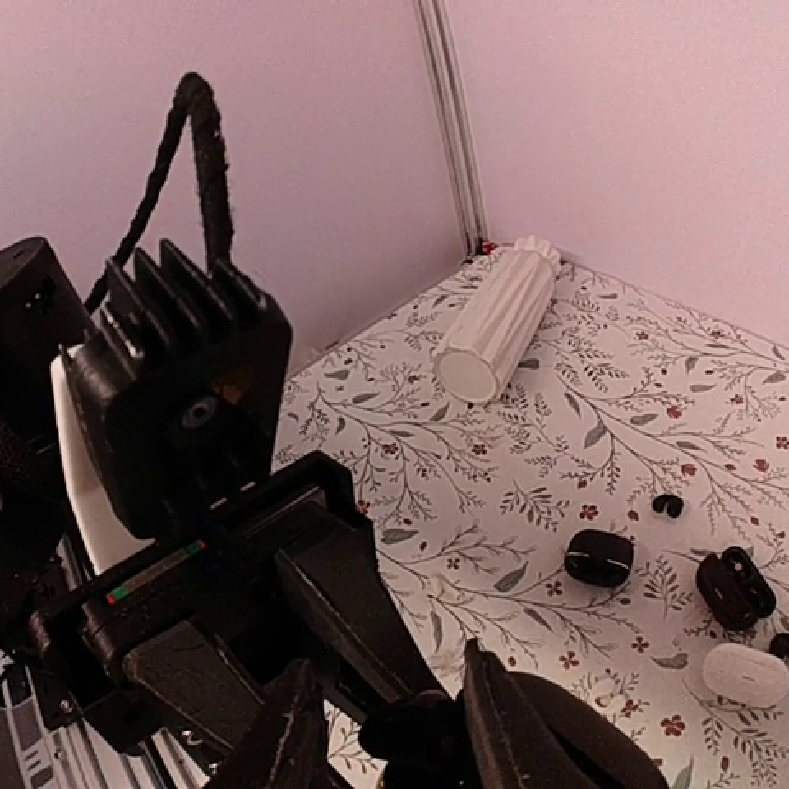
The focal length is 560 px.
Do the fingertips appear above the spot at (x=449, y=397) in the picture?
no
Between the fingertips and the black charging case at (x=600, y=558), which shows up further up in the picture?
the black charging case at (x=600, y=558)
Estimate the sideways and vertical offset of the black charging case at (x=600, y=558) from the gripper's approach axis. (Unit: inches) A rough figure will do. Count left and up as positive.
(-6, -8)
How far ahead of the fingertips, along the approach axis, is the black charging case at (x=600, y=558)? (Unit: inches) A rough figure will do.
9
